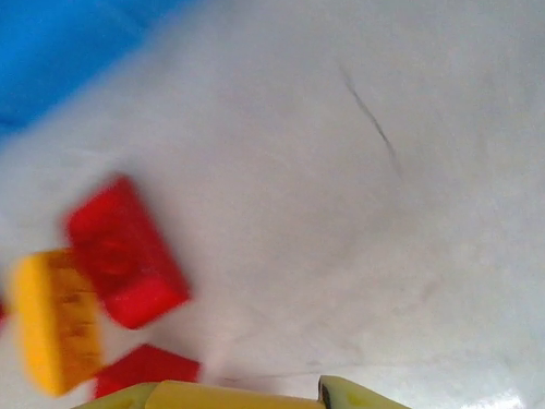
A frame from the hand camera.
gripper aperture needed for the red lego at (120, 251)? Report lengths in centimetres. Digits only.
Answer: 3.5
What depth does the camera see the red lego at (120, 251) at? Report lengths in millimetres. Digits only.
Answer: 175
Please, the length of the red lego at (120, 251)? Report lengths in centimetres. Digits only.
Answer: 5.7
